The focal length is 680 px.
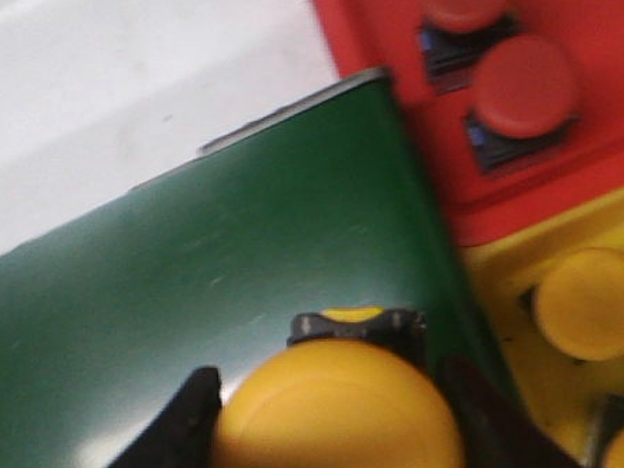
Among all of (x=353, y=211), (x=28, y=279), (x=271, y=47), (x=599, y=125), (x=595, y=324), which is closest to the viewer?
(x=595, y=324)

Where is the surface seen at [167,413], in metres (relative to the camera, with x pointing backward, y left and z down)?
(-0.097, 0.020, 0.025)

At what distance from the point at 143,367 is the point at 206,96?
150 millimetres

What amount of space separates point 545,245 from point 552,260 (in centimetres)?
1.2

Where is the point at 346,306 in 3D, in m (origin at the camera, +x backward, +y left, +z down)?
(-0.243, -0.012, 0.026)

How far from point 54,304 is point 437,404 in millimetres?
210

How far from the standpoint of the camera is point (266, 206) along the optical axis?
0.839ft

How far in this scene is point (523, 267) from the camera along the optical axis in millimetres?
280

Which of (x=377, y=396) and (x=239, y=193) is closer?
(x=377, y=396)

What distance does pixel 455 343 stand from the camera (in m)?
0.23

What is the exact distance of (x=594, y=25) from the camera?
30.6 centimetres

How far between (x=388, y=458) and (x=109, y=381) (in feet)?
0.63

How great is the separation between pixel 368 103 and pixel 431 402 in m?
0.18

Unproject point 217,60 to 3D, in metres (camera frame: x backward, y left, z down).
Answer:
(-0.349, 0.048, -0.089)

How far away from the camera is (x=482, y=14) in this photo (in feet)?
0.80

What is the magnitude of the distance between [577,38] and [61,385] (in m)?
0.26

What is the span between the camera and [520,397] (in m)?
0.24

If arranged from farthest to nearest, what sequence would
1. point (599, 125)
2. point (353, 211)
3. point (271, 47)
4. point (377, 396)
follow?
point (271, 47)
point (599, 125)
point (353, 211)
point (377, 396)

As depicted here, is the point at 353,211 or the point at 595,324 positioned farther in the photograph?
the point at 353,211

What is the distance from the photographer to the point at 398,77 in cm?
32.3

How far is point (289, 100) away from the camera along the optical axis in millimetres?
337

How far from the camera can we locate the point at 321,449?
89 millimetres

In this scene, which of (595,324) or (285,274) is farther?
(285,274)
